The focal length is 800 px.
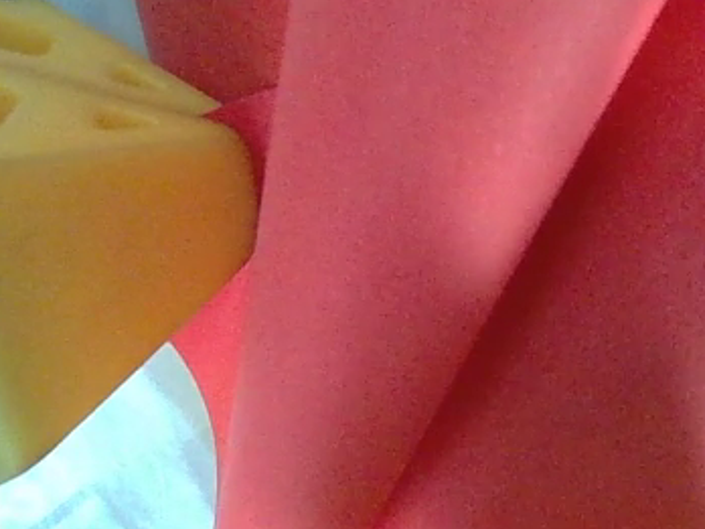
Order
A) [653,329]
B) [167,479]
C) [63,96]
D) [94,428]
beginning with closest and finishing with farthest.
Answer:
[653,329]
[63,96]
[167,479]
[94,428]

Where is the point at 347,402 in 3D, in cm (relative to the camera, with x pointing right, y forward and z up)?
(0.0, 7.5, -1.3)

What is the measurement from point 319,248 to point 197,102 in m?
0.033

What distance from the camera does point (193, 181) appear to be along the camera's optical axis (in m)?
0.085

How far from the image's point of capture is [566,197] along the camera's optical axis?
6.3cm

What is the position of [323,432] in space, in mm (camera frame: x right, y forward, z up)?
(-3, 79, -17)

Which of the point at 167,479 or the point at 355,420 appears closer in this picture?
the point at 355,420

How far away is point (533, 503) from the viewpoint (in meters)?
0.075

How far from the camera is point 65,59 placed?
3.70 inches

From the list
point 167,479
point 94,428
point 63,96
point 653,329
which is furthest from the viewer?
point 94,428

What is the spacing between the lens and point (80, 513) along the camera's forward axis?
8.00 inches

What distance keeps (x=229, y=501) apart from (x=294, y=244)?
0.137ft

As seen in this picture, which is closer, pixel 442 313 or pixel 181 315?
pixel 442 313

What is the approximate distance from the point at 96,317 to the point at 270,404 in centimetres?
1.9

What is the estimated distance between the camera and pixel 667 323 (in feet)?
0.191

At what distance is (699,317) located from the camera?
0.056 m

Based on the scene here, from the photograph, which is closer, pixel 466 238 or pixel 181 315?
pixel 466 238

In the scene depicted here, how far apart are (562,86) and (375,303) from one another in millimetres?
24

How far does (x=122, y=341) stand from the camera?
8.4 cm

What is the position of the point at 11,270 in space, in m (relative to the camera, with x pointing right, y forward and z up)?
(-0.029, 0.072, -0.001)

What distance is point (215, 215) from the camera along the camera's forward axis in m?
0.089

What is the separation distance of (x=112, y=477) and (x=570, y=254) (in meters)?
0.138
